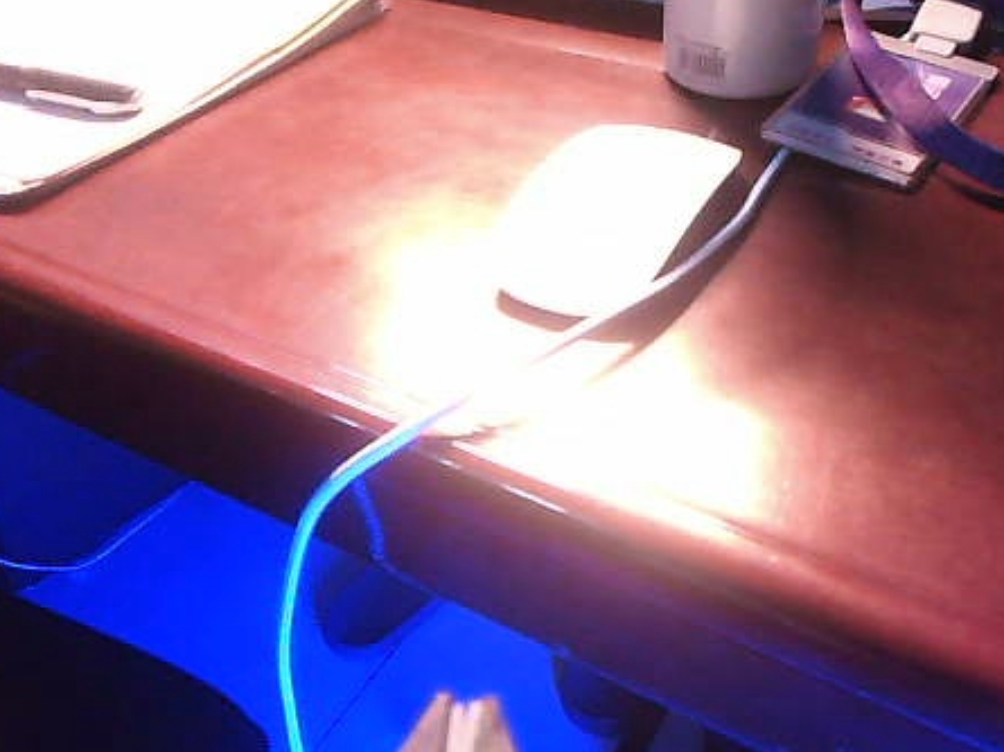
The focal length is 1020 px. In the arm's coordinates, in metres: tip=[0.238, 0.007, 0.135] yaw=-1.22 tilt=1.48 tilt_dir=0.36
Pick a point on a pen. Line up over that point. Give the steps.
Pen: at (12, 82)
Going straight down, the gripper lands: below the picture
Offset right in the picture ≈ -0.231 m
Offset up in the picture ≈ 0.346 m
Picture right, in the arm's axes = (cos(yaw), sin(yaw)) = (cos(-1.22), sin(-1.22)) = (0.344, -0.939)
Picture up, in the arm's axes = (-sin(yaw), cos(yaw)) = (0.939, 0.344)
Move = offset right × picture right + offset up × picture up = -0.231 × (0.344, -0.939) + 0.346 × (0.939, 0.344) = (0.245, 0.336) m
Goal = tip + move = (0.238, 0.007) + (0.245, 0.336) = (0.483, 0.343) m
Length of the move = √(0.245² + 0.336²) = 0.416 m
Already lined up (within 0.02 m)? 0.416 ≥ 0.02, so no
